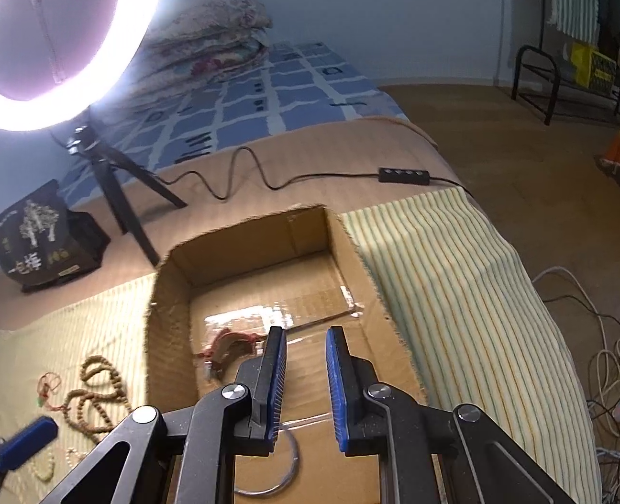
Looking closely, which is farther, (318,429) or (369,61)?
(369,61)

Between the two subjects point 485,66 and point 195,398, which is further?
point 485,66

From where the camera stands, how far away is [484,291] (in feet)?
0.81

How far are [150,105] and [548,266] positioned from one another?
1.39m

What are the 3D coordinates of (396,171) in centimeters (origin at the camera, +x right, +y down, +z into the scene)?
(11.3, -10.6, 36.6)

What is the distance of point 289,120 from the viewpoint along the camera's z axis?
56.1 centimetres

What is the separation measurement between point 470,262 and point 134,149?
2.538 feet

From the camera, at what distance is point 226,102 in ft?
2.37

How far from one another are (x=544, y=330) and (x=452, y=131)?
109.8cm

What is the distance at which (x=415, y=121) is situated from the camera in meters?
1.14

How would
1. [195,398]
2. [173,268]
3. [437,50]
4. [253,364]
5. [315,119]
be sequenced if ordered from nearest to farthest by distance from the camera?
1. [253,364]
2. [195,398]
3. [173,268]
4. [315,119]
5. [437,50]

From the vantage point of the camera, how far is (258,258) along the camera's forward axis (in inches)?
11.40

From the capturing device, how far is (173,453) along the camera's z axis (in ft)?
0.20

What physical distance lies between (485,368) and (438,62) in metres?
1.75

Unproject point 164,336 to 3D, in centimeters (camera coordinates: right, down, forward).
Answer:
(-12.3, 7.1, 22.1)

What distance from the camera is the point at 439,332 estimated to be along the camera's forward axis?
23.0 cm

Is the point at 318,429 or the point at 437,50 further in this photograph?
the point at 437,50

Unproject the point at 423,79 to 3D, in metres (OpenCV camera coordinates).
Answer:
(0.662, -1.007, 1.411)

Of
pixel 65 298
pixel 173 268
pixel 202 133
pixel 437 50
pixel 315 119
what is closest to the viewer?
pixel 173 268

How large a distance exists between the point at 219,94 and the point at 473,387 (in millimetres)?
940

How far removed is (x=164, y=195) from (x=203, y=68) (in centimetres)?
74.7

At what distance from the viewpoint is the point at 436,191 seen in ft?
1.10

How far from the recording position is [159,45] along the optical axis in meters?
0.72
